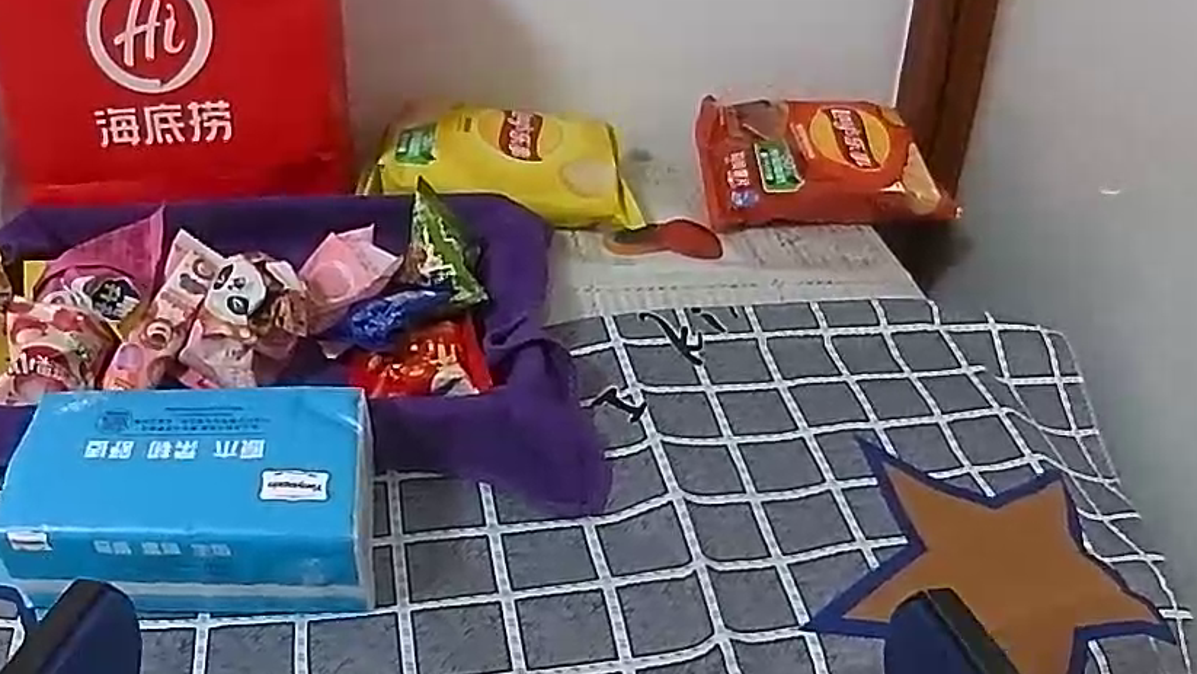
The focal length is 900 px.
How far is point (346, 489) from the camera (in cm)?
33.6
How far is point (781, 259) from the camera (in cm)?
59.0
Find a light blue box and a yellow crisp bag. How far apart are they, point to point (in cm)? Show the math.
Light blue box: at (192, 500), depth ≈ 32.5 cm
Yellow crisp bag: at (556, 163), depth ≈ 60.2 cm
Difference in the image plane ≈ 23.5 cm
Depth difference = 60.2 - 32.5 = 27.7 cm
Straight-line distance = √(difference in the image plane² + depth difference²) = √(23.5² + 27.7²) = 36.3 cm
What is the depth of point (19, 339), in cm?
41.2
